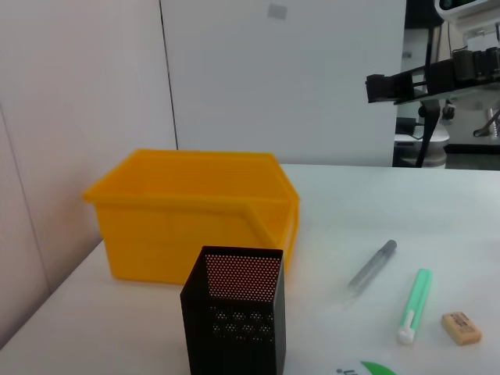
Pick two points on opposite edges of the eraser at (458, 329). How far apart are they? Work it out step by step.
Real size ≈ 2.5 cm
Endpoints: (451, 336), (470, 320)
Apparent size = √((470 - 451)² + (336 - 320)²) = 25 px
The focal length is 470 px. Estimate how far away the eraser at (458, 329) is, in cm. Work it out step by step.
Depth = focal length × real size / apparent size = 470 × 2.5 / 25 = 47.0 cm
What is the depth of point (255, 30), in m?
0.81
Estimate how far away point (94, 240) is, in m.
0.68
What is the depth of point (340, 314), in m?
0.50
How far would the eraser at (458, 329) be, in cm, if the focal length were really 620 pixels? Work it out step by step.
Depth = focal length × real size / apparent size = 620 × 2.5 / 25 = 62.0 cm
